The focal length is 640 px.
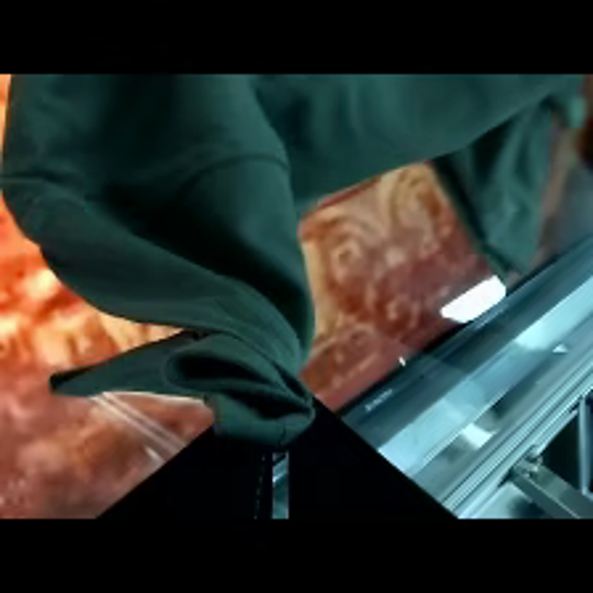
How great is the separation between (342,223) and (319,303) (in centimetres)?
5.1

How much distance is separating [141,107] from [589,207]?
0.517 metres

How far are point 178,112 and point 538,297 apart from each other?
419mm

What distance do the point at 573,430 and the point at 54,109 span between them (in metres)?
0.548

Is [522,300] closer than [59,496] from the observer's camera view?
No

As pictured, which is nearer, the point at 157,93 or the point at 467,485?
the point at 157,93

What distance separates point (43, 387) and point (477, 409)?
1.159 feet

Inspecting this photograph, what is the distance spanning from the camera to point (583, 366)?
61.2cm

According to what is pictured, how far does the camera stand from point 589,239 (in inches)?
24.96

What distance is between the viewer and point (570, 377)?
23.72 inches

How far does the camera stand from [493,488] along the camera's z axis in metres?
0.518

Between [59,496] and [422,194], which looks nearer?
[59,496]

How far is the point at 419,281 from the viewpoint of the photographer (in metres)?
0.456

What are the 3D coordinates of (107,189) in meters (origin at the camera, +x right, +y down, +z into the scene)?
(-0.070, -0.048, 0.262)

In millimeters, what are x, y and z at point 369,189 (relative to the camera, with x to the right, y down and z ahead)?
(58, -73, 394)

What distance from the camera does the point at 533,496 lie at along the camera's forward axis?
20.28 inches

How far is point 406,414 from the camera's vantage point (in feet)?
1.494

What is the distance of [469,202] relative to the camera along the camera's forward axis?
46.4cm

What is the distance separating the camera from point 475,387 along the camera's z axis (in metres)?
0.502

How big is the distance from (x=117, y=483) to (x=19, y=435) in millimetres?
62

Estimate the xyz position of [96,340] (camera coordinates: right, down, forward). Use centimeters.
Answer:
(-8.1, 1.5, 28.7)
